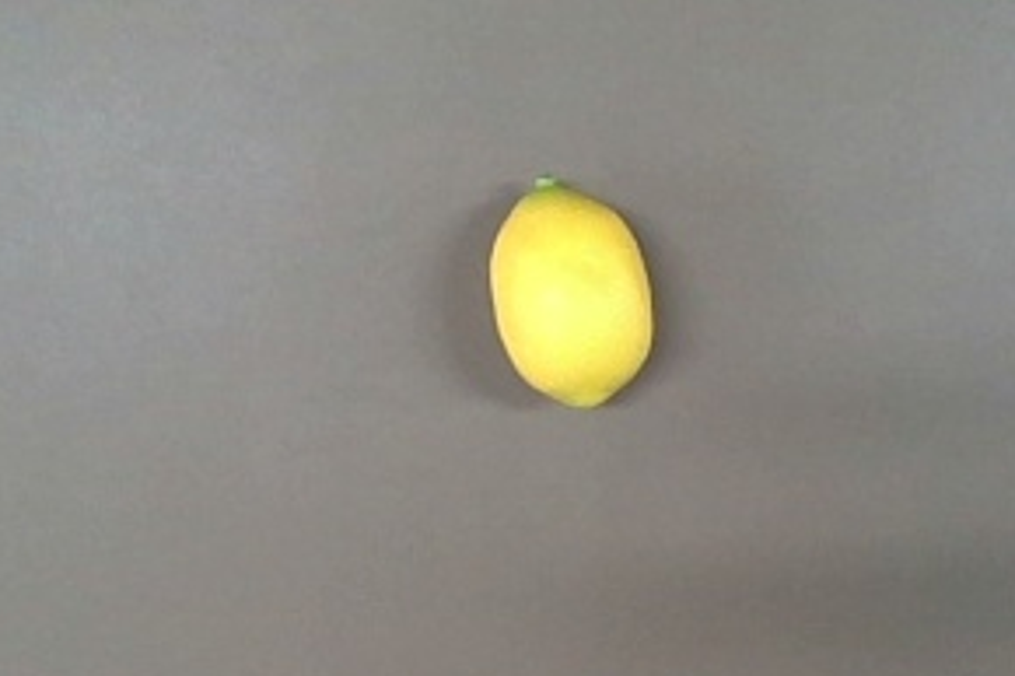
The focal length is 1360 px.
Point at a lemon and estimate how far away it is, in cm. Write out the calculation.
Position in the image: (575, 306)
Edge pixels: (558, 181), (584, 408)
Apparent size = sqrt((584 - 558)**2 + (408 - 181)**2) = 228 px
Actual size ~ 9.1 cm
Distance from the camera = focal length * actual size / apparent size = 1360 * 9.1 / 228 = 54.3 cm
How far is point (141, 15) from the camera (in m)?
0.562
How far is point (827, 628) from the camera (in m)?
0.601
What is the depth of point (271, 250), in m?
0.576
